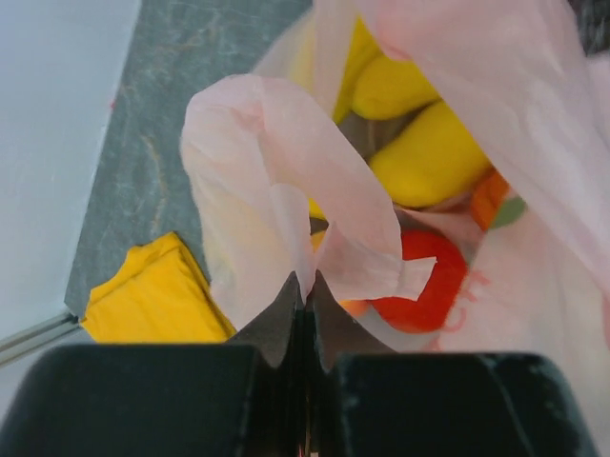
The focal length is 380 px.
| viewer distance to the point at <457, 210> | 280 mm |
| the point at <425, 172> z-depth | 263 mm |
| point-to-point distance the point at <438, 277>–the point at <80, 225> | 504 mm |
